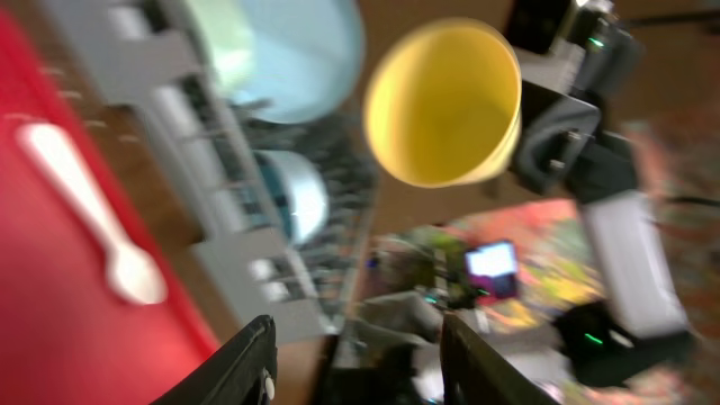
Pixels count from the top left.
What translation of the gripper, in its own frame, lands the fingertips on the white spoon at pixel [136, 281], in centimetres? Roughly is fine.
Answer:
It's 18 centimetres to the left, 12 centimetres down and 17 centimetres forward in the gripper's frame.
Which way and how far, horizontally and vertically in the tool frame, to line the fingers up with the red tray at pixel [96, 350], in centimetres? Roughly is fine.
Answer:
The alignment correction needed for the red tray at pixel [96, 350] in gripper coordinates is 19 centimetres to the left and 14 centimetres down.
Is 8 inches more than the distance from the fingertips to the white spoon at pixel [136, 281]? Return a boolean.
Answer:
false
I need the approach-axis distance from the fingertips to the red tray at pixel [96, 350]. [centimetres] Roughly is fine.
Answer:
That'd be 12 centimetres.
